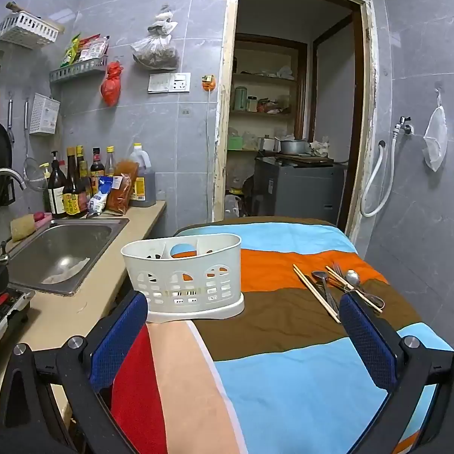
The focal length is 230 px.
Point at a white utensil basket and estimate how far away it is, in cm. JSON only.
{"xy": [202, 284], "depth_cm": 33.3}
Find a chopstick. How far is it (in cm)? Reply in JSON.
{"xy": [300, 274], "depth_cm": 49.4}
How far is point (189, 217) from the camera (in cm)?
100.3
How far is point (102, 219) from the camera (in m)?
0.717
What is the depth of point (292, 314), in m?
0.376
